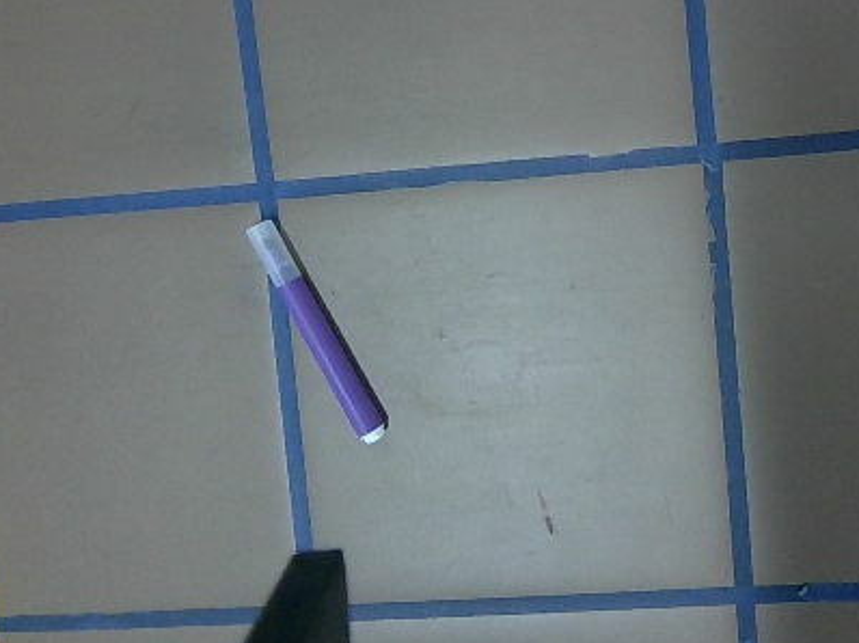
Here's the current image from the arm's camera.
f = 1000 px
Question: Is it a move to the right to line the TCP up with the purple pen at (331, 352)?
Answer: Nope

Question: Estimate how far from the lens the purple pen at (331, 352) is. Give it in cm.
Answer: 53.8

